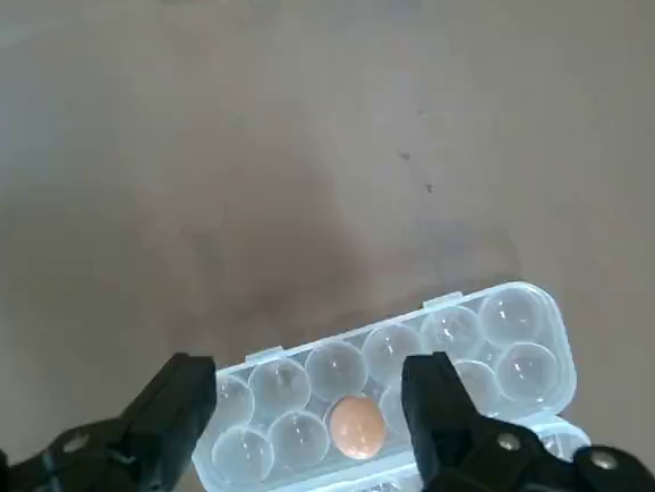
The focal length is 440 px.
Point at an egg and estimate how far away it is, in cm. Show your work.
Position in the image: (357, 430)
Edge pixels: (330, 428), (385, 428)
Size in the image = 385 - 330 = 55 px
Physical size ~ 4.3 cm
Depth = focal length * physical size / size in the image = 440 * 4.3 / 55 = 34.4 cm
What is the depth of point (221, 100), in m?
0.353
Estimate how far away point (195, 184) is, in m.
0.360
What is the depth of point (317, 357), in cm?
34.8
